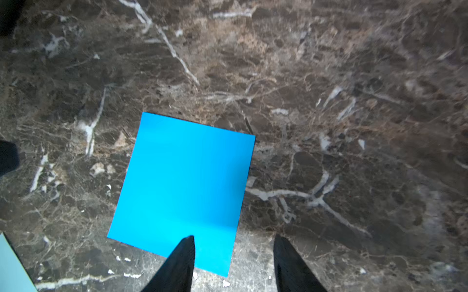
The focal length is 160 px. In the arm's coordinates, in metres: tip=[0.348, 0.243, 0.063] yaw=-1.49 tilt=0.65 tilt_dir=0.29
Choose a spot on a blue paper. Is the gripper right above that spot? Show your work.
Blue paper: at (181, 199)
Where the gripper would land: (242, 220)
Error right in the image ≈ -0.059 m
Error up in the image ≈ 0.017 m
Image right, in the arm's axes = (cos(yaw), sin(yaw)) = (cos(-1.49), sin(-1.49)) = (0.081, -0.997)
Image up, in the arm's axes = (-sin(yaw), cos(yaw)) = (0.997, 0.081)
Move = error right * image right + error up * image up = -0.059 * (0.081, -0.997) + 0.017 * (0.997, 0.081) = (0.012, 0.060) m
Target = tip + move = (0.348, 0.243) + (0.012, 0.060) = (0.360, 0.303) m
Length of the move = sqrt(0.012^2 + 0.060^2) = 0.061 m
Lined up (within 0.02 m)? 0.061 >= 0.02, so no
